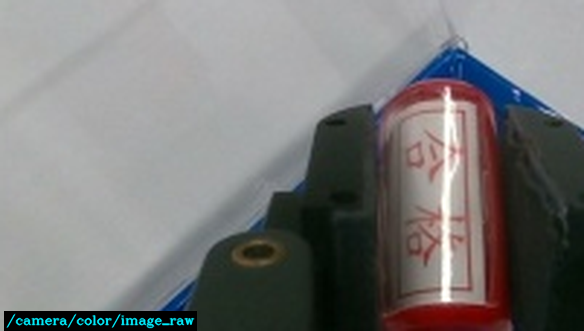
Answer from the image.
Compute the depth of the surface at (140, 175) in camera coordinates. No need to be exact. 19 centimetres
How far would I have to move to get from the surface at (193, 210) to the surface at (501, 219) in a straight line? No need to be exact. 10 centimetres
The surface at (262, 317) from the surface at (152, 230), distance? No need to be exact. 12 centimetres
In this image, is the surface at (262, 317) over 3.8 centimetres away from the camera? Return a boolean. True
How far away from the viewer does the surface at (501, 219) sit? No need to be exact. 10 centimetres
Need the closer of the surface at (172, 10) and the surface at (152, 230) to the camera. The surface at (152, 230)
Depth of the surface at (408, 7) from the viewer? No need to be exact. 21 centimetres
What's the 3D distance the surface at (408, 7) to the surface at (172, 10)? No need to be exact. 8 centimetres
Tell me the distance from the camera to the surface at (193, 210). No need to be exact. 18 centimetres
